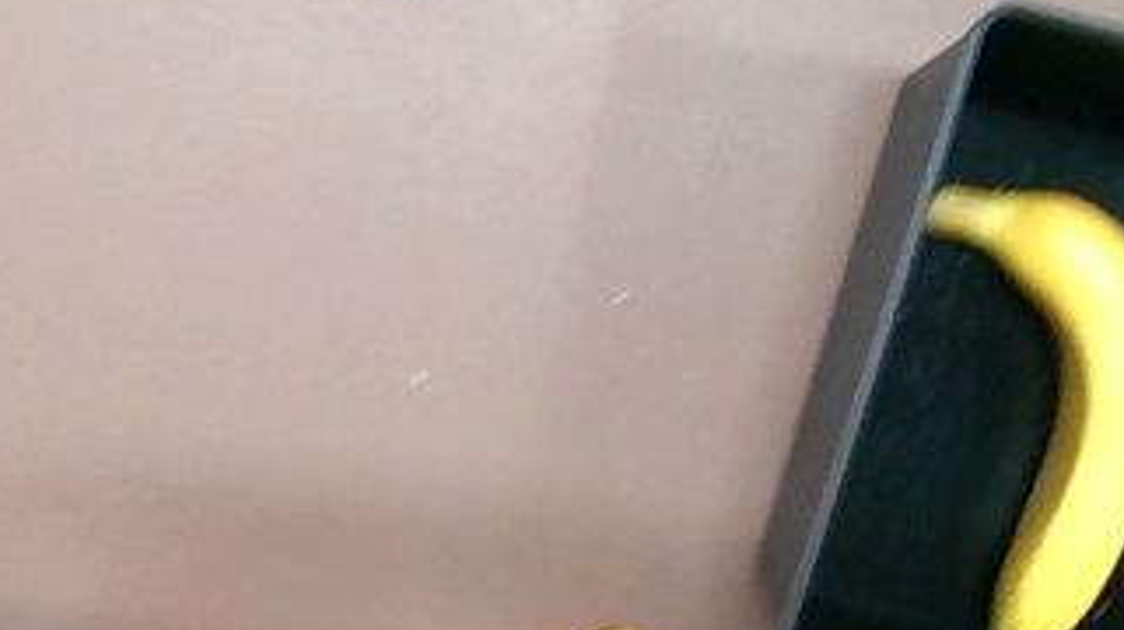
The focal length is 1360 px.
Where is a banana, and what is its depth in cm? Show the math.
Location: (1069, 253)
Endpoints: (1038, 191), (1097, 596)
Apparent size = sqrt((1097 - 1038)**2 + (596 - 191)**2) = 409 px
Actual size ~ 16.2 cm
Depth = focal length * actual size / apparent size = 1360 * 16.2 / 409 = 53.9 cm
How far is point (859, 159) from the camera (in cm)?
54.2
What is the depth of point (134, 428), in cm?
57.5
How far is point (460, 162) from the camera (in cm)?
54.6
